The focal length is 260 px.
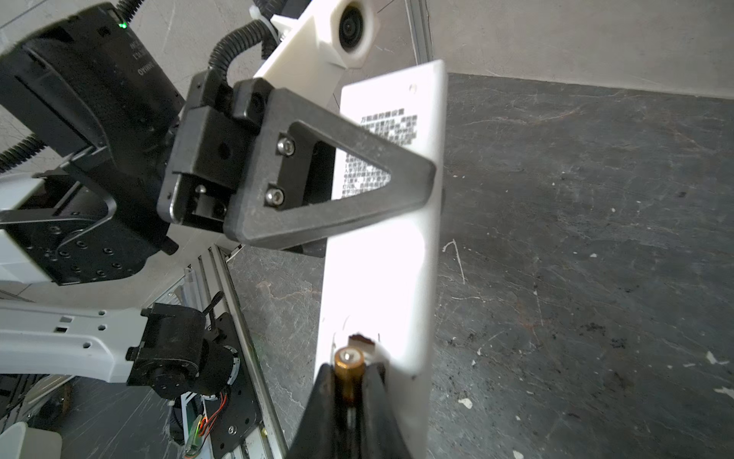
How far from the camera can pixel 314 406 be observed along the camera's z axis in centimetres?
6.6

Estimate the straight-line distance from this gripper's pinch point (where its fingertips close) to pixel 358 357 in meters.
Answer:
0.016

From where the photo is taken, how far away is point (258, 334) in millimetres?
426

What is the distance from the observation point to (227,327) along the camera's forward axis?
1.476ft

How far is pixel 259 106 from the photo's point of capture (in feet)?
0.375

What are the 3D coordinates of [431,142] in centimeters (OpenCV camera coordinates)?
(3.1, -3.2, 9.9)

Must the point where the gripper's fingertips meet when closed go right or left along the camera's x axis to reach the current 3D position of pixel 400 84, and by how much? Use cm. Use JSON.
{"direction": "right", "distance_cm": 2.2}

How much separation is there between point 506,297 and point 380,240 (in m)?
0.280

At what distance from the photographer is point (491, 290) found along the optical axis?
32.0cm

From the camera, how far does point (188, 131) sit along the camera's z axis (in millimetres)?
105

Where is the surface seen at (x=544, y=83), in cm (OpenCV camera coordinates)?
(37.5, -26.6, 49.7)

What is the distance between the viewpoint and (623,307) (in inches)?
10.30

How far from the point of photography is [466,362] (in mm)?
288

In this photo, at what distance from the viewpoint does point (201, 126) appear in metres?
0.102

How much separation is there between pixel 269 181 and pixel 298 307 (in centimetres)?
34.9

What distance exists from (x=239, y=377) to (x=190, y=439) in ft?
0.294

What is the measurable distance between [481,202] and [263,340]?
402 millimetres

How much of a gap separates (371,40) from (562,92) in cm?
50.1

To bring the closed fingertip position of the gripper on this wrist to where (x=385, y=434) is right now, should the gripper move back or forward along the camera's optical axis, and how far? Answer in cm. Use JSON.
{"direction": "back", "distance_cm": 3.3}

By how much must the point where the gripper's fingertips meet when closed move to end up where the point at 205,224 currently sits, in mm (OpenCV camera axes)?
(-66, -53, 23)

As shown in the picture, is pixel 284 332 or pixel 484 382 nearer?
pixel 484 382

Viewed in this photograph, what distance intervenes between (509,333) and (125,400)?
621mm

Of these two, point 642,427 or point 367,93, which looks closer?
point 367,93

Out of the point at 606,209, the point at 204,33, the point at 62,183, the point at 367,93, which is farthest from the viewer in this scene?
the point at 204,33

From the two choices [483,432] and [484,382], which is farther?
[484,382]

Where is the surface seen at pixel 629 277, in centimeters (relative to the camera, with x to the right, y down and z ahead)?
(29.6, 4.7, 27.3)

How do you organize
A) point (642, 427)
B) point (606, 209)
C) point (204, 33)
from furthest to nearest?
point (204, 33) → point (606, 209) → point (642, 427)
